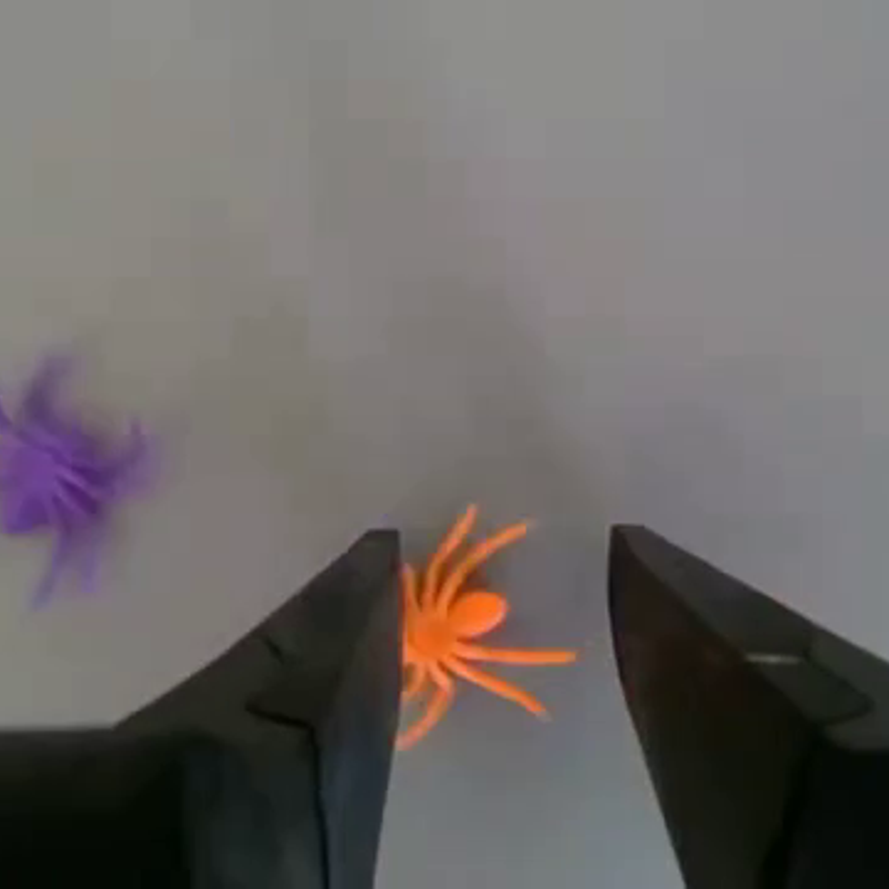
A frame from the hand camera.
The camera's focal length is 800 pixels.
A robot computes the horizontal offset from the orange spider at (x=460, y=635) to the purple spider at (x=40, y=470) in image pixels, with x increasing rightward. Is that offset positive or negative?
negative
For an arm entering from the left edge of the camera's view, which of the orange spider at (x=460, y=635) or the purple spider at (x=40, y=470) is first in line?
the purple spider
